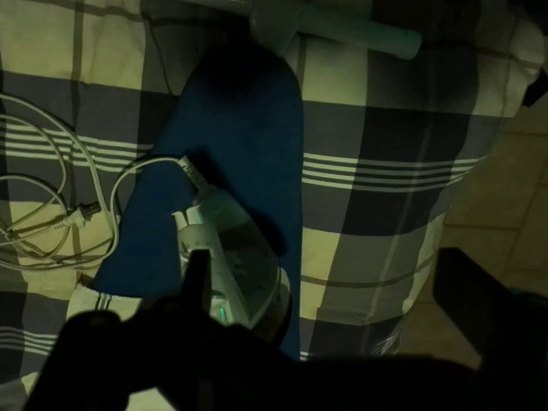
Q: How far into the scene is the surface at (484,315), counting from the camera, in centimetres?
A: Somewhere near 13.3 cm.
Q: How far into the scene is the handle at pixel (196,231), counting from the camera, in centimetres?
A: Somewhere near 33.1 cm.
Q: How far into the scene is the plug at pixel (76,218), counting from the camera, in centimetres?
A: Somewhere near 48.6 cm.
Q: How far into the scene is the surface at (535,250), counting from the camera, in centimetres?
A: Somewhere near 136.2 cm.
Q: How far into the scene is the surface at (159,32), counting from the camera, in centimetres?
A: Somewhere near 42.3 cm.
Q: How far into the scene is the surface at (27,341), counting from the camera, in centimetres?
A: Somewhere near 58.9 cm.
